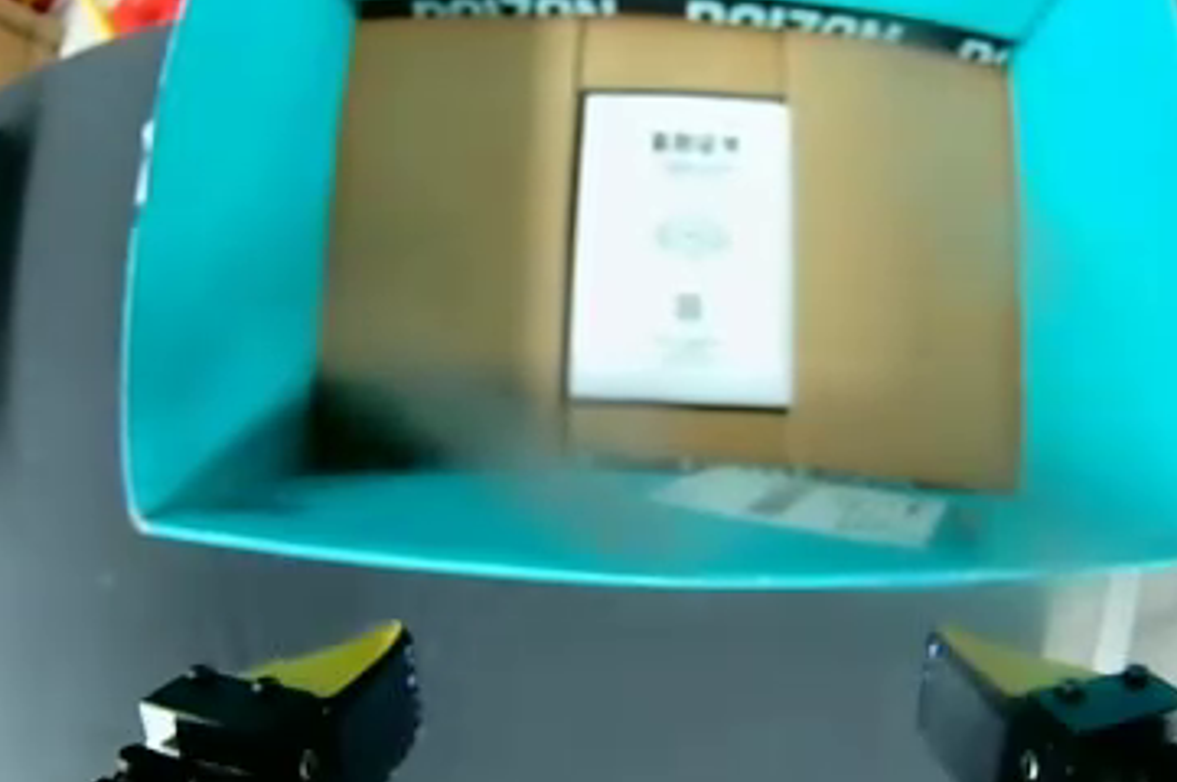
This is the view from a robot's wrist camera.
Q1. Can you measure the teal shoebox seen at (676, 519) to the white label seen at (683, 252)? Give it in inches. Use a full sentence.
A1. Between the teal shoebox seen at (676, 519) and the white label seen at (683, 252), the distance is 6.1 inches.

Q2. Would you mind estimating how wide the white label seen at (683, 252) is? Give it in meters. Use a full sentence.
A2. The white label seen at (683, 252) is roughly 0.110 meters across.

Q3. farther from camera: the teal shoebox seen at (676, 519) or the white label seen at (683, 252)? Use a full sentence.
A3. Of the teal shoebox seen at (676, 519) and the white label seen at (683, 252), the one sitting further away is the white label.

